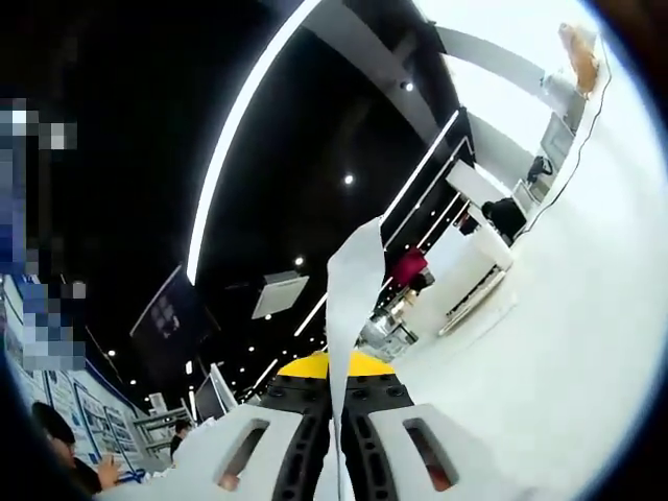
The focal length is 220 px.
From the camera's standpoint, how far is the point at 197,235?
180.3 centimetres

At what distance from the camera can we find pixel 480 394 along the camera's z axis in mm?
163

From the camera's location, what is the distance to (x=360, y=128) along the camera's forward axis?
2545mm

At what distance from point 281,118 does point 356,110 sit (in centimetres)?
97.7

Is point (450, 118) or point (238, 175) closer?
point (238, 175)

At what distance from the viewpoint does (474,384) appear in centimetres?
19.3

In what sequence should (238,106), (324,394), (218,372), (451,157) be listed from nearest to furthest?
(324,394) < (238,106) < (218,372) < (451,157)

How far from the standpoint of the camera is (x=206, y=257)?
245.3 cm

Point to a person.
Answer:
(63,449)

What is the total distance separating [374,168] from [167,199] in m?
2.876

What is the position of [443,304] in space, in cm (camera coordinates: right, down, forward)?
(35.5, 16.5, 64.6)

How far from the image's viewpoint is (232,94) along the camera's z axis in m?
1.404

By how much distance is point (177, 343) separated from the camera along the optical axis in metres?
0.722

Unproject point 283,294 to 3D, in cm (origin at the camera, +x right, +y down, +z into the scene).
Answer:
(-86.3, 69.6, 361.3)

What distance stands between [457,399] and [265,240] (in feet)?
9.770

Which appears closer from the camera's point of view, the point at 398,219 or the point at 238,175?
the point at 238,175

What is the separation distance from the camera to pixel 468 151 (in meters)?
4.665

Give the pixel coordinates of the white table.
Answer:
(543, 344)

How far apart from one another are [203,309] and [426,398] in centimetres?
82.3
